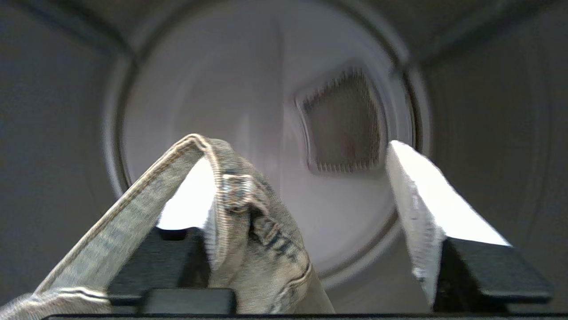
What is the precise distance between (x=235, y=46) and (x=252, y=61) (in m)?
0.045

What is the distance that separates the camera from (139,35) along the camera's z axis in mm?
534

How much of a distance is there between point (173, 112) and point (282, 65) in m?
0.257

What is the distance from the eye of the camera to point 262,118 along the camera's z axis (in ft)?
2.068

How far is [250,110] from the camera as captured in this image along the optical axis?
0.629 meters

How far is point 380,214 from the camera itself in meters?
0.596

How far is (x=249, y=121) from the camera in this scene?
0.633 m

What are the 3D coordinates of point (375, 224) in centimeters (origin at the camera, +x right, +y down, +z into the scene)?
(18.6, 13.1, 59.6)

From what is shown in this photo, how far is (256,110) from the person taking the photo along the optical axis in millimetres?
628

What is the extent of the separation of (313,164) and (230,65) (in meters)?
0.273

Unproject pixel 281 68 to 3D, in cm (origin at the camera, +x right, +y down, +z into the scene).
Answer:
(-0.9, -19.4, 60.8)

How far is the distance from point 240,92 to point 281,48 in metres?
0.126

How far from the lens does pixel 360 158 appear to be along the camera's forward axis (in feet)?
1.992

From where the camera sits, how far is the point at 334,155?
24.24 inches
